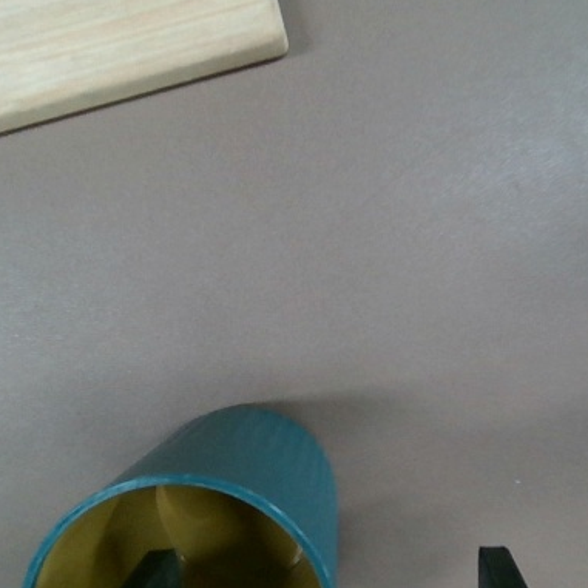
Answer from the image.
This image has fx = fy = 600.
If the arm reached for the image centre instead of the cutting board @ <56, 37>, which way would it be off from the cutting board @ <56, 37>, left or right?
right
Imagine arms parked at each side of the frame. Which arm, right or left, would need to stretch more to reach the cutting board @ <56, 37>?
right
